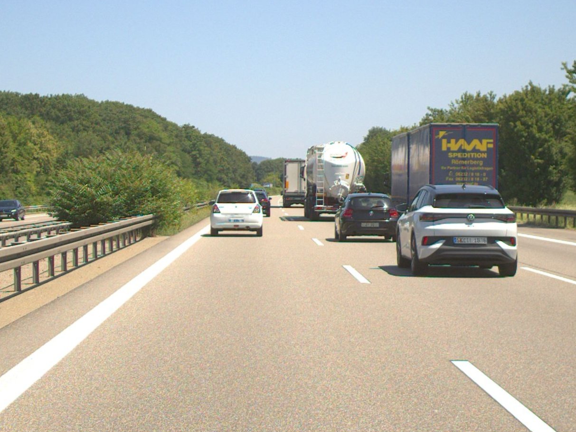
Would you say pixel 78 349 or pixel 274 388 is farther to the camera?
pixel 78 349

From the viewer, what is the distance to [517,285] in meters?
26.1

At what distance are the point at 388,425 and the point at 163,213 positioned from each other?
1585 inches

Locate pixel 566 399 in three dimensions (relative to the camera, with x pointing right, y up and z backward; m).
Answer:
(2.04, -1.34, -11.95)

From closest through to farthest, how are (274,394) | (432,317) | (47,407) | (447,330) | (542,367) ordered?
(47,407)
(274,394)
(542,367)
(447,330)
(432,317)

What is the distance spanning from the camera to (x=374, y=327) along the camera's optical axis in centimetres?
1776

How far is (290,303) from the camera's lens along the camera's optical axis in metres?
21.4

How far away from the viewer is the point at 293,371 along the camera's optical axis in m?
13.4

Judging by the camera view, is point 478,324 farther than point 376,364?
Yes

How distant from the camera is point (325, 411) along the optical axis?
36.2 feet

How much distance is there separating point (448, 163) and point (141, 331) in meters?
42.6

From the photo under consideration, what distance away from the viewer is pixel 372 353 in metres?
15.0

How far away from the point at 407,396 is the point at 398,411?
94cm

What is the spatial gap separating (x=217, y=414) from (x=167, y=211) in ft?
131

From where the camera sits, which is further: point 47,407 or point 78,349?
point 78,349

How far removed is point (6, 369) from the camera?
13.5 metres

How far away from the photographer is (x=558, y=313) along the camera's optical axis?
20.1m

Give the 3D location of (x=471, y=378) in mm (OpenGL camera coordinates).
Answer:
(1476, -1302, -13127)

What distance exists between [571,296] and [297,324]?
6526mm

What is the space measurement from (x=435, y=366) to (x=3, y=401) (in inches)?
162

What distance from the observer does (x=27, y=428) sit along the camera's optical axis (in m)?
10.3

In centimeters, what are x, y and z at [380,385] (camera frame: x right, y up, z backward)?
(71, -131, -1263)

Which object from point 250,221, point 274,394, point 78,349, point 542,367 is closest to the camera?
point 274,394
